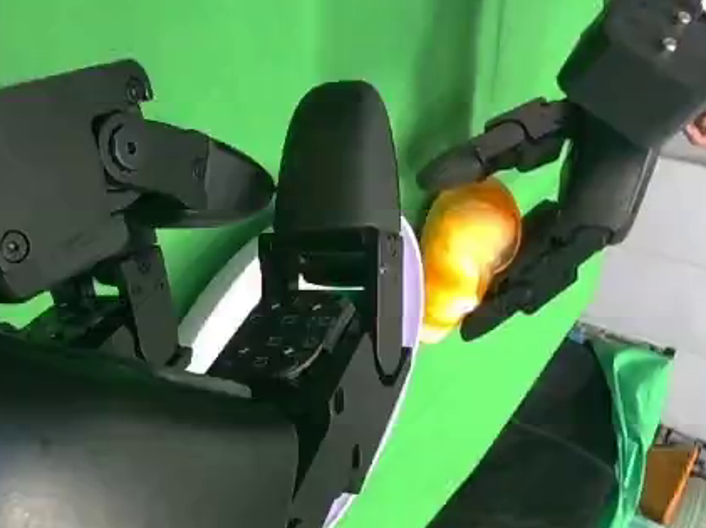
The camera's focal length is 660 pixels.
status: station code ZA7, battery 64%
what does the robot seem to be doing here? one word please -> grasping
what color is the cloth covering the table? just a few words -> bright green
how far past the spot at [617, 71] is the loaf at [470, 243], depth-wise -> approx. 65 mm
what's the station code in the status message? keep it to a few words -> it's ZA7
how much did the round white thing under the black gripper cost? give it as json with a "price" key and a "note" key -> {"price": null, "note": "can't tell the price from a photo"}
